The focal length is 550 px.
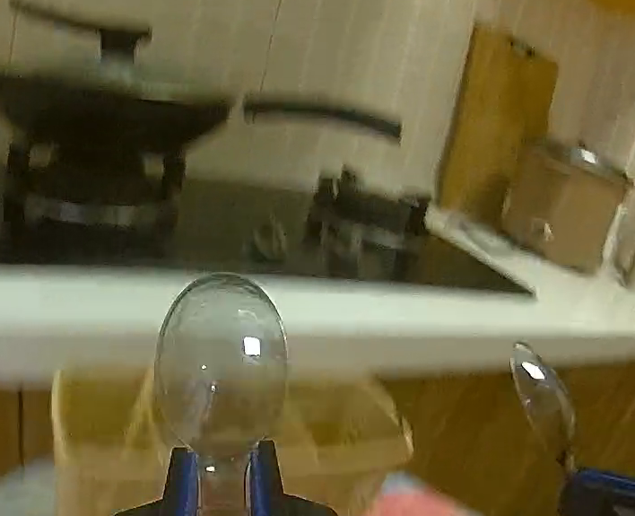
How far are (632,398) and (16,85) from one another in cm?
114.4

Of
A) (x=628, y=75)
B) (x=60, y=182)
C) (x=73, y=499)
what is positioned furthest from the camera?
(x=628, y=75)

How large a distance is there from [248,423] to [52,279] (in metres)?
0.358

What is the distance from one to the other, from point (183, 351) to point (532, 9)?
1397mm

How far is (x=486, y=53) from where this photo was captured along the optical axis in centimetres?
117.8

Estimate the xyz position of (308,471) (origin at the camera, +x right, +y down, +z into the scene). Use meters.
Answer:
(-0.003, 0.103, 0.255)

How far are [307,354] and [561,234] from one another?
78.5cm

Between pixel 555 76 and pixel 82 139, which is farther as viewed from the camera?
pixel 555 76

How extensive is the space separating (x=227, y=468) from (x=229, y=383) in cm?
2.0

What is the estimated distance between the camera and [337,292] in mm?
561

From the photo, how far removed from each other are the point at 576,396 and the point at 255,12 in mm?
850

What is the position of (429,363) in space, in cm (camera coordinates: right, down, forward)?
(11.9, 10.8, 56.5)

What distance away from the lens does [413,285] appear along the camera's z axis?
65.2cm

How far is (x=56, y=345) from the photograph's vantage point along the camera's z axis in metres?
0.362

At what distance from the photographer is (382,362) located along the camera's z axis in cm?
52.9

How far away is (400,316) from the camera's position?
0.550 meters

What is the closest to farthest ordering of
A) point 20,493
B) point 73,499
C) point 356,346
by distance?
point 73,499 → point 20,493 → point 356,346

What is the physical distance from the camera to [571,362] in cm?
72.7

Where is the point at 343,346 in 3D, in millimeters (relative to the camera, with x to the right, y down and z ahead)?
(25, 79, 495)

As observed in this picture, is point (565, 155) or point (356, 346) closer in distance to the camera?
point (356, 346)

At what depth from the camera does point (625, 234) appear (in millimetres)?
1139

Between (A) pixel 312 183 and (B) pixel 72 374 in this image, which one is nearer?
(B) pixel 72 374

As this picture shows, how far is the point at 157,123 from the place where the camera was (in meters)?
0.542
